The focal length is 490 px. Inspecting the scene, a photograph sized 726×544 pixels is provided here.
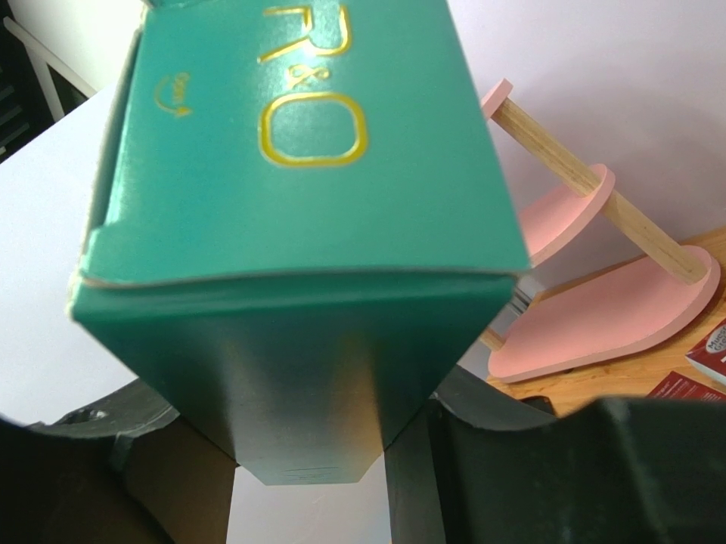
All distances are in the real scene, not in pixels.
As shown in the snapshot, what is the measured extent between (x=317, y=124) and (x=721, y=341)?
58.4 cm

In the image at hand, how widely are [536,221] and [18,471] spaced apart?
0.72 metres

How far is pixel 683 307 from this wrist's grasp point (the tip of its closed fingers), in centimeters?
60.7

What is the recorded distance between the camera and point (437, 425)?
2.87 inches

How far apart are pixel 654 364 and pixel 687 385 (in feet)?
0.41

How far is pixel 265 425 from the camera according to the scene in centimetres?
9.0

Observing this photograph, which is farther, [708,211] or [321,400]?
[708,211]

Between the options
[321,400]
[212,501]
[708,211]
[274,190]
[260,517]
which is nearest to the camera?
[274,190]

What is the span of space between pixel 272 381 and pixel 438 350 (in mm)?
24

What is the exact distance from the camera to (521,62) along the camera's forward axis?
2.313 feet

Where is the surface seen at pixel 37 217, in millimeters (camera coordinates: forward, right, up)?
(794, -571, 95)

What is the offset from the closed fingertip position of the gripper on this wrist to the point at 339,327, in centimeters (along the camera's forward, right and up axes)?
(-9.3, 1.4, 1.0)

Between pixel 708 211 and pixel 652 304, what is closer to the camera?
pixel 652 304

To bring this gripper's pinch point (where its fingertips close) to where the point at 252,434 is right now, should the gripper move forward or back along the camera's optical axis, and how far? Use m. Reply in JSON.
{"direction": "back", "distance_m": 0.053}

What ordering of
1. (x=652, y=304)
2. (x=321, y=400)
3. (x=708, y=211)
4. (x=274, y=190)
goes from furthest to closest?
1. (x=708, y=211)
2. (x=652, y=304)
3. (x=321, y=400)
4. (x=274, y=190)

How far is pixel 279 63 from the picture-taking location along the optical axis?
6.4cm

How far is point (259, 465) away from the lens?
0.12 metres

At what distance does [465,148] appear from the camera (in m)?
0.06

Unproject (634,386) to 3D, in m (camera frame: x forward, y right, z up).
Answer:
(0.624, 0.326, -0.138)

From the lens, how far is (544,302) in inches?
36.38

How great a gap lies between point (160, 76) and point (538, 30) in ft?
2.33

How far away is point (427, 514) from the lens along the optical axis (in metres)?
0.07

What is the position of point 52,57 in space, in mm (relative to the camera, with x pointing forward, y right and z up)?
(1844, -1264, 880)

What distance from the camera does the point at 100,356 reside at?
77.5 centimetres

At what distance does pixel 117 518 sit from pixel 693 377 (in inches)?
24.97

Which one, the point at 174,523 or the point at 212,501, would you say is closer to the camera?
the point at 174,523

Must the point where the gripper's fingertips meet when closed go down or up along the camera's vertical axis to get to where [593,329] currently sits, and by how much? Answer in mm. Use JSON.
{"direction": "down", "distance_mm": 65}
